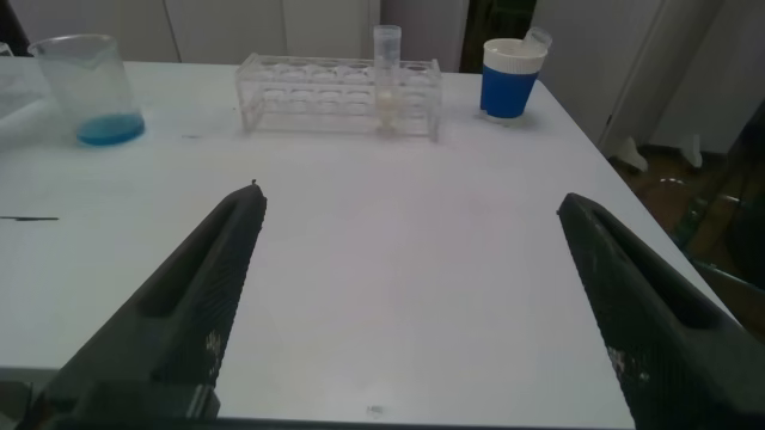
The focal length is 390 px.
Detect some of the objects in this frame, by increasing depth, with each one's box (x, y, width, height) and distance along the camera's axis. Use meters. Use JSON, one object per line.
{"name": "clear beaker", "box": [29, 35, 116, 111], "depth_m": 0.396}
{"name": "clear plastic test tube", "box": [373, 25, 29, 108], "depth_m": 0.435}
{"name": "blue and white cup", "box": [481, 30, 68, 88], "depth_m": 0.469}
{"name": "clear plastic tube rack", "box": [235, 54, 206, 87], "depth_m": 0.489}

